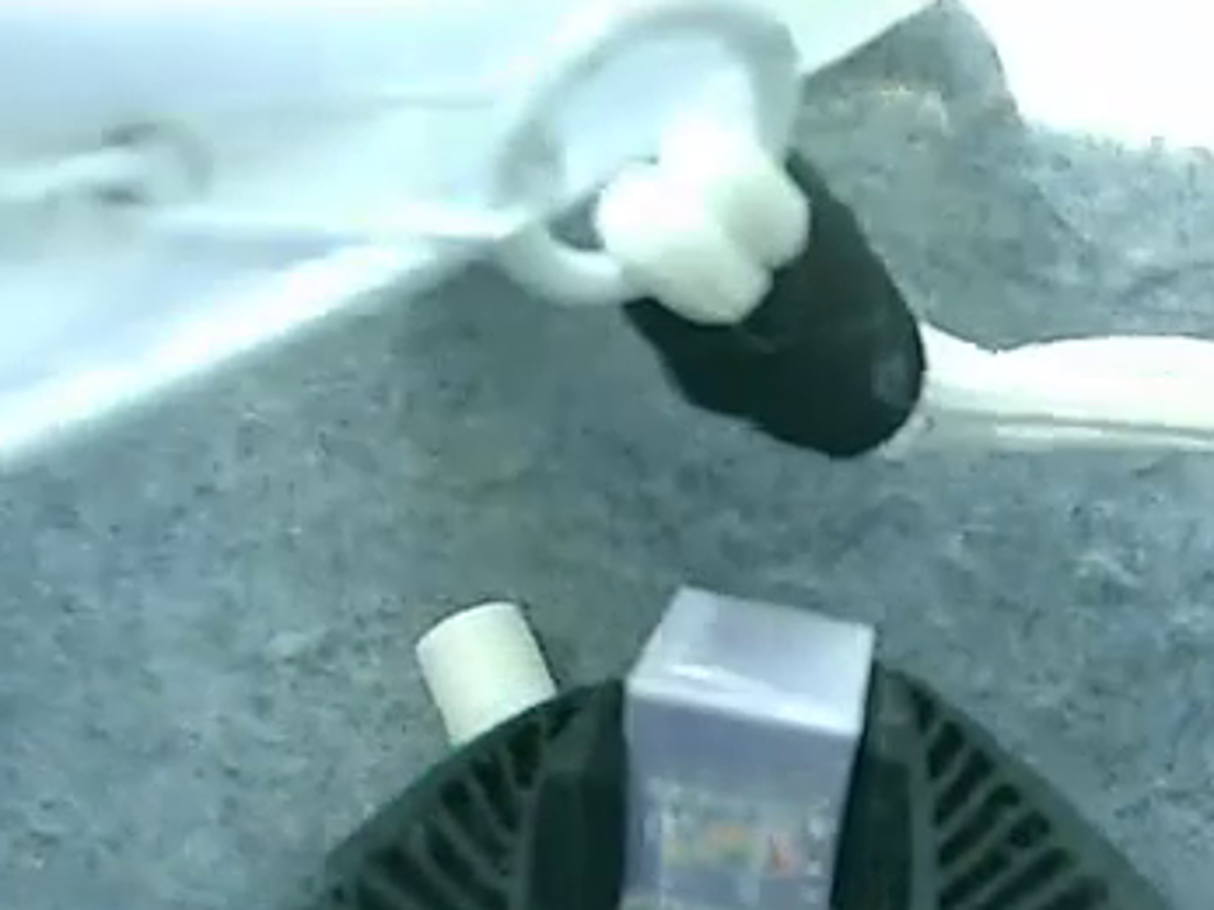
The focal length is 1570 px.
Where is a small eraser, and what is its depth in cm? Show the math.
Location: (481, 663)
Endpoints: (433, 691), (533, 641)
Apparent size = √((533 − 433)² + (691 − 641)²) = 112 px
True size ≈ 1.9 cm
Distance from the camera = focal length × true size / apparent size = 1570 × 1.9 / 112 = 26.6 cm
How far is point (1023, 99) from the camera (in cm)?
27.2
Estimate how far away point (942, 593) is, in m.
0.261
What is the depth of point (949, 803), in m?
0.113
